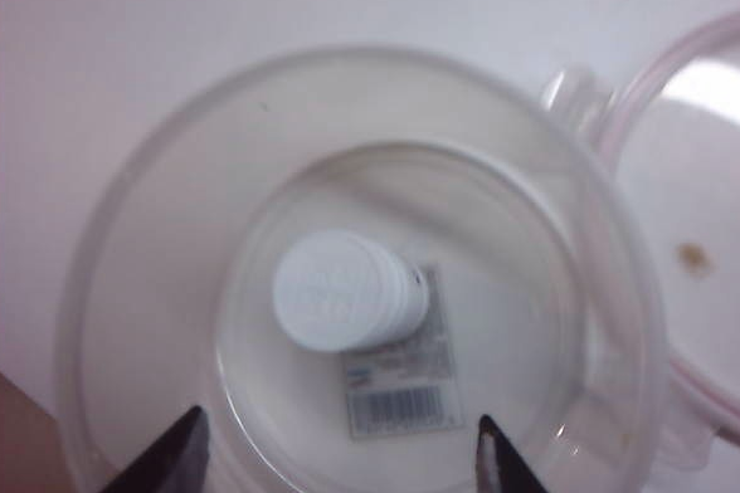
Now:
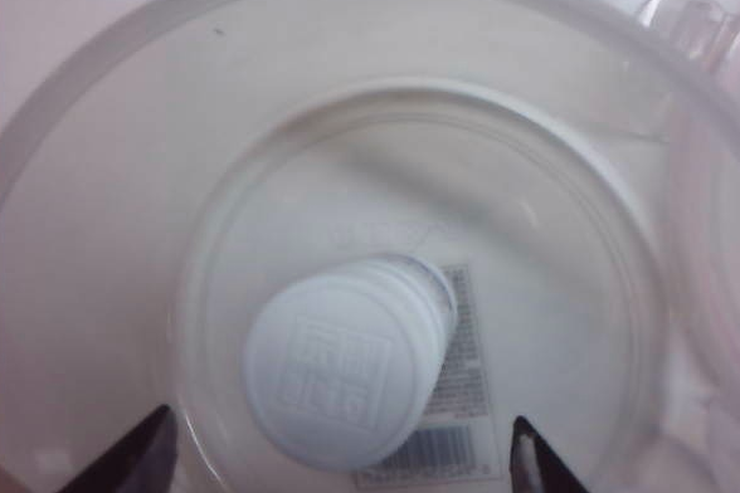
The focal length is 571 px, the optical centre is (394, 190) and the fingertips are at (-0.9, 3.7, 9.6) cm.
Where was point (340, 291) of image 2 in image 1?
[336, 239]
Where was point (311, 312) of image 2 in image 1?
[317, 254]
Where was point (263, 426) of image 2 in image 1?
[283, 329]
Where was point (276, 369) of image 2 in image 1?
[293, 290]
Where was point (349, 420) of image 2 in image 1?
[338, 319]
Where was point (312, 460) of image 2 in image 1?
[314, 345]
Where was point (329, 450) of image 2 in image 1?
[325, 337]
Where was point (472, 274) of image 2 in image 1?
[441, 270]
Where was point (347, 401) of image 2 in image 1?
[338, 307]
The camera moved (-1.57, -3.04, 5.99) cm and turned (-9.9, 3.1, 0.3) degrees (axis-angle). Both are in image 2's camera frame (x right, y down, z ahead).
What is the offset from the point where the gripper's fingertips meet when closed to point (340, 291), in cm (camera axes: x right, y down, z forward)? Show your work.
In image 1: (336, 239)
Lens distortion: small
Without the rotation = (336, 239) rotated by (9.9, -3.1, -0.3) degrees = (305, 140)
Shift in y = 140 - 291 = -151 px
Pixels from centre = 140 - 190 = -50 px
Depth = (focal length * move down - pixels from centre * move ahead) / shift = (571 * (-3.04) - (-50) * 5.99) / (-151) = (-1735.84 - (-299.5)) / (-151) = -1436.34 / (-151) = 9.5 cm
Right of the camera = (x - centre x) * depth / focal length = (340 - 394) * 9.5 / 571 = -0.9 cm
Down from the camera = (y - centre y) * depth / focal length = (291 - 190) * 9.5 / 571 = 1.7 cm
From the fingertips = (right, down, depth) - fingertips = (-0.9, 1.7, 9.5) - (-0.9, 3.7, 9.6) = (0.0, -2.0, -0.1) cm
Would closing now pinch that exact spot? maybe
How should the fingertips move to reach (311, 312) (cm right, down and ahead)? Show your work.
In image 1: (317, 254)
Lens distortion: small
Without the rotation = (317, 254) rotated by (9.9, -3.1, -0.3) degrees = (286, 156)
Shift in y = 156 - 312 = -156 px
Pixels from centre = 156 - 190 = -34 px
Depth = (focal length * move down - pixels from centre * move ahead) / shift = (571 * (-3.04) - (-34) * 5.99) / (-156) = (-1735.84 - (-203.66)) / (-156) = -1532.18 / (-156) = 9.8 cm
Right of the camera = (x - centre x) * depth / focal length = (311 - 394) * 9.8 / 571 = -1.4 cm
Down from the camera = (y - centre y) * depth / focal length = (312 - 190) * 9.8 / 571 = 2.1 cm
From the fingertips = (right, down, depth) - fingertips = (-1.4, 2.1, 9.8) - (-0.9, 3.7, 9.6) = (-0.5, -1.6, 0.2) cm
Would closing now pinch that exact spot? maybe
